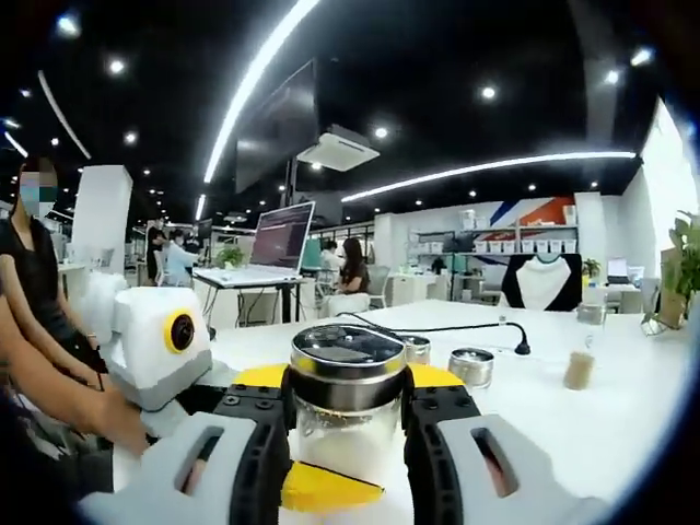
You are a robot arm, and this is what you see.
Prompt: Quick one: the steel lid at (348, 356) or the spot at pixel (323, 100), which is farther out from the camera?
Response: The spot at pixel (323, 100).

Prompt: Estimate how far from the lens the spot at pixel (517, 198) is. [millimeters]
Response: 4086 millimeters.

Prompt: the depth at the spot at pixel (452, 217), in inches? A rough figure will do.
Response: 205 inches.

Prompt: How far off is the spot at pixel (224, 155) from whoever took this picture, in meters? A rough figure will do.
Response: 3.34 meters.

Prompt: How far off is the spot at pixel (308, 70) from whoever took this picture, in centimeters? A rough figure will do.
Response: 54 centimeters.

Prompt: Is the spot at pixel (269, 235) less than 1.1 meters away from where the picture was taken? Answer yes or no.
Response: Yes.

